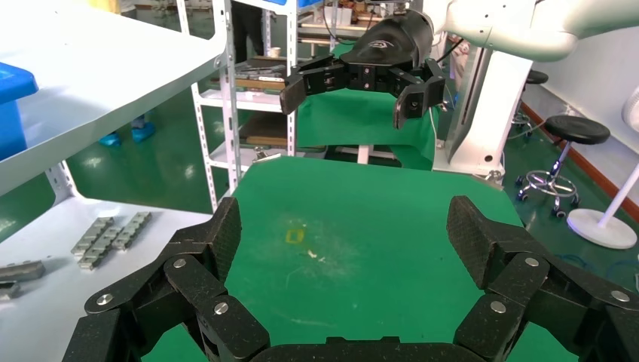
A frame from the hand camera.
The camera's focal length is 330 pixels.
does pixel (347,329) exceed 300 mm in distance from the camera
True or false? true
What's the range from the camera to pixel (264,266), in mm? No need to be exact. 532
Work out which of pixel (36,188) and pixel (544,339) is closer to the camera. pixel (544,339)
